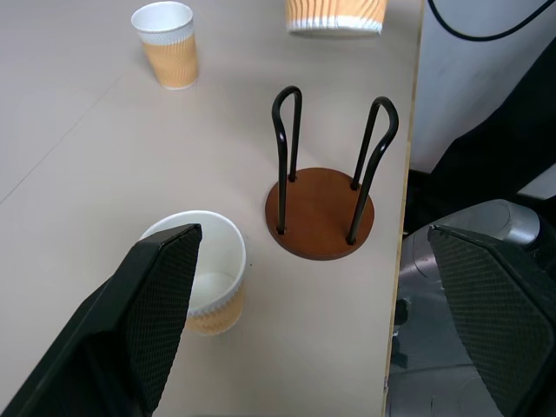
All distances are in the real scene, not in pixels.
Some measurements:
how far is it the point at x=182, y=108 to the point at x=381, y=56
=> About 0.282m.
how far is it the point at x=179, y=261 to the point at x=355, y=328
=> About 0.222m.
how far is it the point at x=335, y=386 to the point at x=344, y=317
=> About 0.052m.
